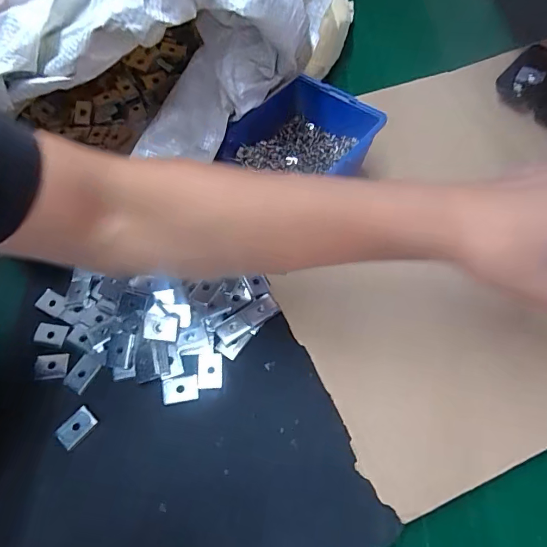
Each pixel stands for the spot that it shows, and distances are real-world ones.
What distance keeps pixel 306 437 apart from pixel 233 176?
19.8cm

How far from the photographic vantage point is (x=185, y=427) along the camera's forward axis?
0.320 meters

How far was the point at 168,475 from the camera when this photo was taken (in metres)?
0.304

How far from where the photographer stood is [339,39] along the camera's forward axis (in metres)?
0.501

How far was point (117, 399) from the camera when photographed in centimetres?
33.1

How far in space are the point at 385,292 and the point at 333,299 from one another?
48mm

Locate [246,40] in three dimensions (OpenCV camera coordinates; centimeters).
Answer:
(-2.2, -19.1, 34.0)

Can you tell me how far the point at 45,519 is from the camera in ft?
0.988

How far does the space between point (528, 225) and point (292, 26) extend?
21.4 cm

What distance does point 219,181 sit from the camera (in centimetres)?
26.0

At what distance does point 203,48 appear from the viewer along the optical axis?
356 mm

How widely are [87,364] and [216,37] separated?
0.292 metres

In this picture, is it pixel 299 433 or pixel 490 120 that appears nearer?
pixel 299 433

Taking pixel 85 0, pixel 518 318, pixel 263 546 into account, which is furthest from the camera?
pixel 518 318

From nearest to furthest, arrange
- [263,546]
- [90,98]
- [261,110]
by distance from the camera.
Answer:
[263,546] < [261,110] < [90,98]

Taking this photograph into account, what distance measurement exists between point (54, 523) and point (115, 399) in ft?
0.302

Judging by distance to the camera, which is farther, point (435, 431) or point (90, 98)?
point (90, 98)

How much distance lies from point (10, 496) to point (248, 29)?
403mm

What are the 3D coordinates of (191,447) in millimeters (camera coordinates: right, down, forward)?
(-62, 131, 313)

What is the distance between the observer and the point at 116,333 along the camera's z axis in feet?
1.144

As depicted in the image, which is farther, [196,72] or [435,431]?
[196,72]

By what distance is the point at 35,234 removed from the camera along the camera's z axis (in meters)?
0.251

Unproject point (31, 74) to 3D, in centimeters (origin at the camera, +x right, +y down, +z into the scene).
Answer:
(-17.0, -14.0, 29.2)
